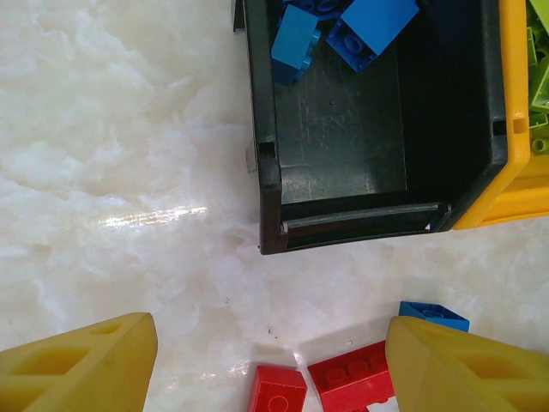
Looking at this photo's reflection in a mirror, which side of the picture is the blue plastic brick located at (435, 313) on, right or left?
left
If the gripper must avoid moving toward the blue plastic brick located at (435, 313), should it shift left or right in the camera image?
left
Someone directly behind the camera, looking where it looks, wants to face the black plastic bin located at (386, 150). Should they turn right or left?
right
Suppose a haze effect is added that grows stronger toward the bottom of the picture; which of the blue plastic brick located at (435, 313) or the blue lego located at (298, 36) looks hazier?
the blue plastic brick
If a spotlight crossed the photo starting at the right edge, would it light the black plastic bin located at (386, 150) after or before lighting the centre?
before
